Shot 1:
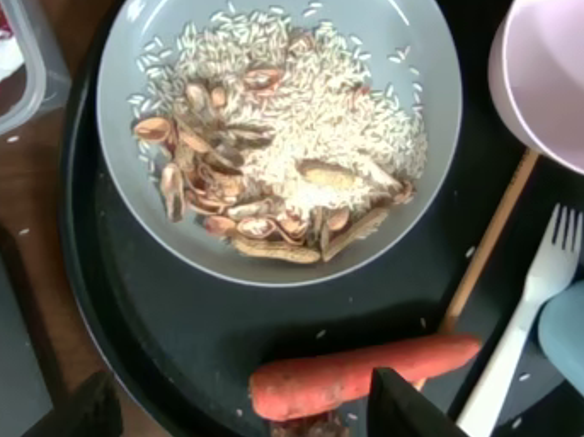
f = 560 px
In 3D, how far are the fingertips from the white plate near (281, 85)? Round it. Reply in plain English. That's about 21 centimetres.
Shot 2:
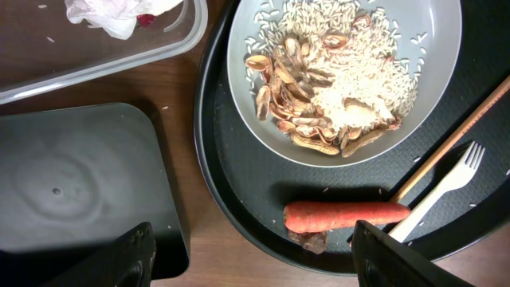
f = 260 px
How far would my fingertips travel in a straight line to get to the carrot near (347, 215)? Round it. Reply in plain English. Estimated at 19 centimetres.
